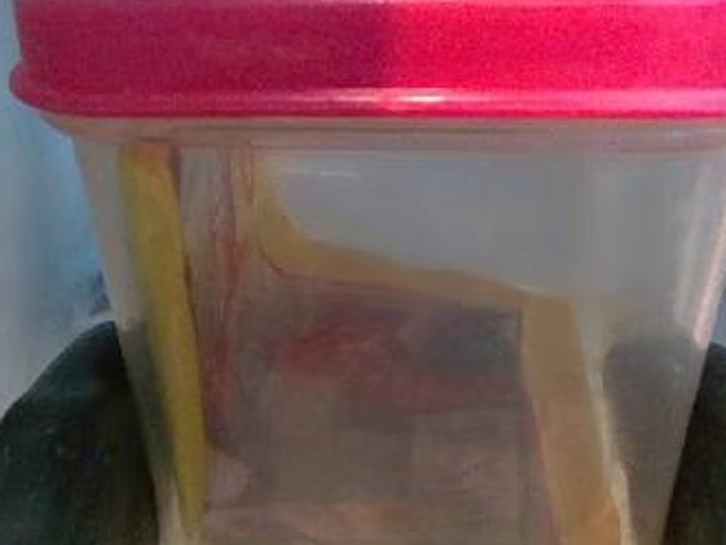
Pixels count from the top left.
(1) How far does the red-lidded container at pixel (414, 264) lie from the point of view of this shot?
Solution: 74mm
(2) Assess if the surface at (375, 431) is at a larger distance from the camera than the surface at (49, 526).
Solution: yes
(3) What's the camera's distance to the surface at (287, 363)?
Solution: 82mm
(4) Need depth of the surface at (67, 396) from the camera.
Solution: 78mm
